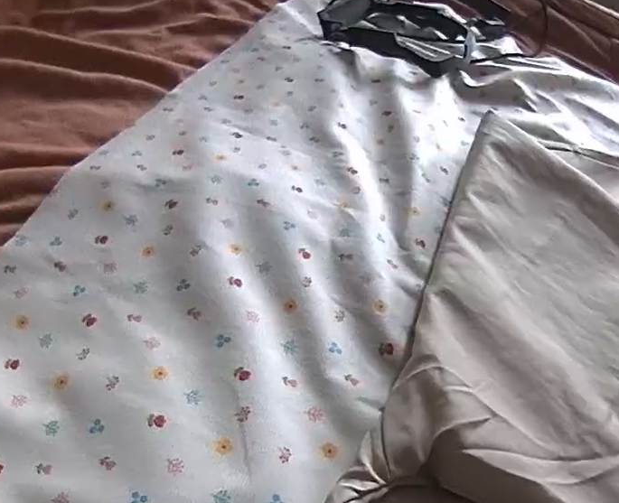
**Question:** How far does the camera sit from the spot at pixel x=293, y=450 in inches? A rough figure will do. Just the number.
**Answer:** 9

**Question:** Report the depth difference of the spot at pixel x=92, y=87 with respect to the spot at pixel x=443, y=237. In inches, please. A rough figure will do. Just the number.
**Answer:** 3

**Question:** Is the spot at pixel x=320, y=105 farther from the camera than the spot at pixel x=42, y=437, or is it the other way around?
**Answer:** spot at pixel x=320, y=105

**Question:** Which has the larger distance to the camera, the spot at pixel x=443, y=99 or the spot at pixel x=146, y=202?
**Answer:** spot at pixel x=443, y=99

**Question:** The spot at pixel x=92, y=87 and the spot at pixel x=42, y=437: distance in inches? A rough figure will do. Just the number.
**Answer:** 11

**Question:** Compute the norm of the vector from the spot at pixel x=320, y=105 to the spot at pixel x=146, y=202. In inches, please. A rough figure will do. Just the number.
**Answer:** 6

